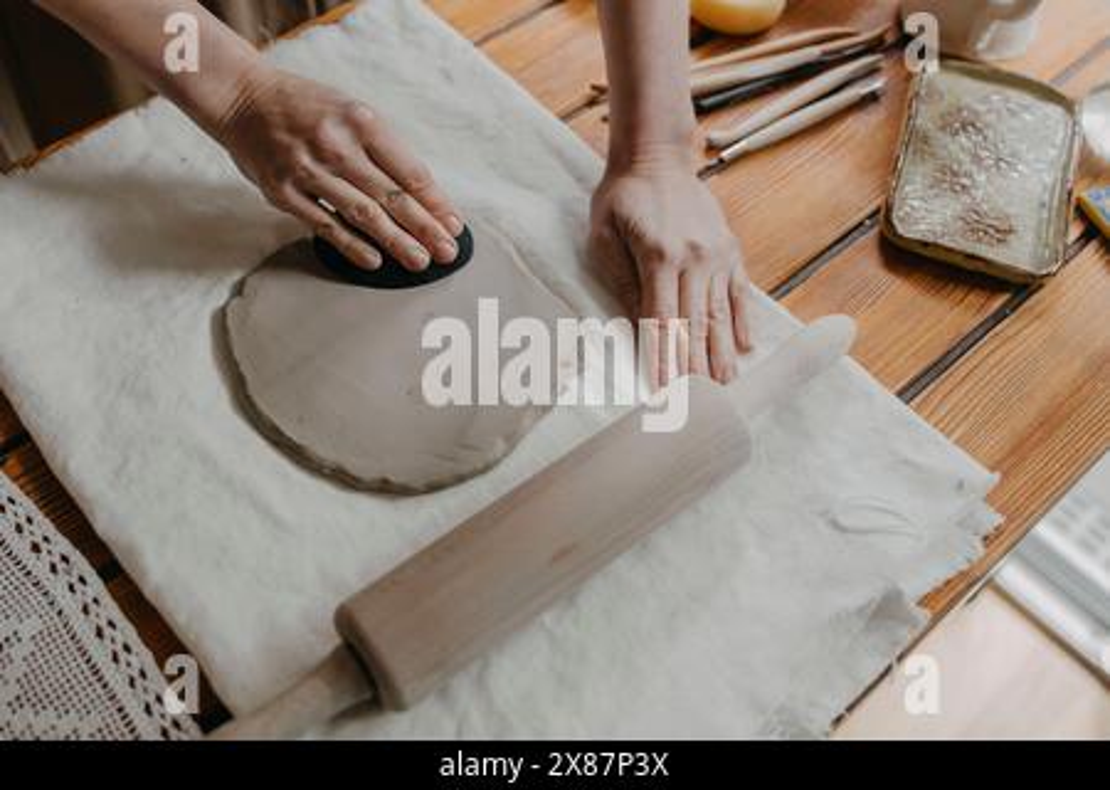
**depth of the flattened clay slab at x=376, y=369
a) 91 cm b) 44 cm c) 131 cm d) 63 cm**
a

**Distance between the point at x=341, y=277 and the flattened clay slab at x=376, y=369 please
a) 14 cm b) 8 cm**
b

**Let me know whether the point at x=430, y=507 is farther from the camera than 190 cm.
a) Yes b) No**
b

**Estimate the real-world distance between the point at x=682, y=423 and the point at x=134, y=652.
a) 21 cm b) 36 cm**
b

